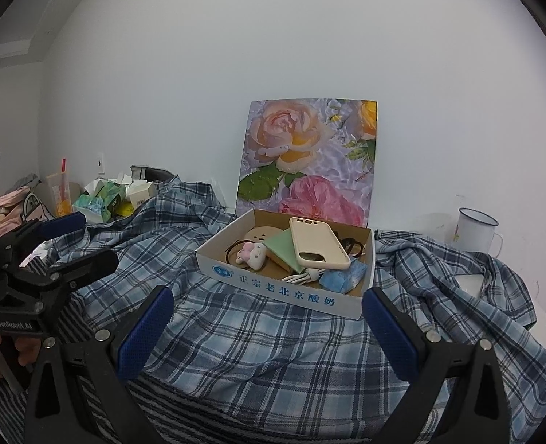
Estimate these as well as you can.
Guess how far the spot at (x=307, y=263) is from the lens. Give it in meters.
Around 0.272 meters.
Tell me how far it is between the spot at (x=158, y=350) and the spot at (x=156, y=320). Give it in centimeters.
Around 15.0 centimeters.
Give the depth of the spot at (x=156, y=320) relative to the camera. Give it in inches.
Around 3.3 inches.
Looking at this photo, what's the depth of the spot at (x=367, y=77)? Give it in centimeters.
Around 40.2 centimeters.
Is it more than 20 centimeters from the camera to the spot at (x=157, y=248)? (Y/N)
Y.
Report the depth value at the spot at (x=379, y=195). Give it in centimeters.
Around 49.0 centimeters.
